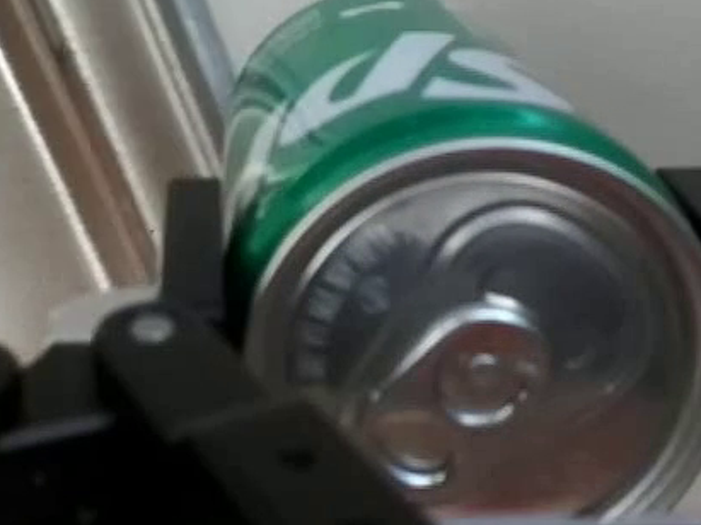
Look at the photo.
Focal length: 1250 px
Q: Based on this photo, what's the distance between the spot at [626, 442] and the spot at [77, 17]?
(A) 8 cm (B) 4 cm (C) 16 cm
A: (C) 16 cm
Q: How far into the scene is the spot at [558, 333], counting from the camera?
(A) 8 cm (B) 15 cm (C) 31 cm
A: (B) 15 cm
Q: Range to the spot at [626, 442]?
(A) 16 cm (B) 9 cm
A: (A) 16 cm
